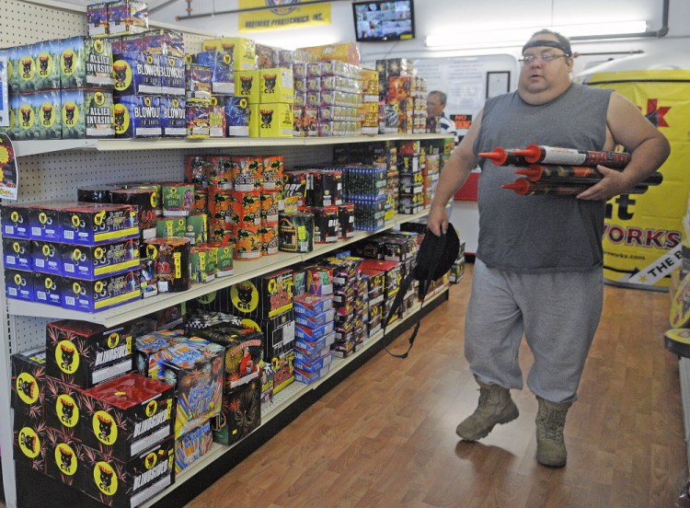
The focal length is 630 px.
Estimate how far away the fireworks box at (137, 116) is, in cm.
217.0
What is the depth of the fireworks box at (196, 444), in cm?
245.3
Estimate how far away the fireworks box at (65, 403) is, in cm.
218.4
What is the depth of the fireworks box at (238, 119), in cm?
280.7
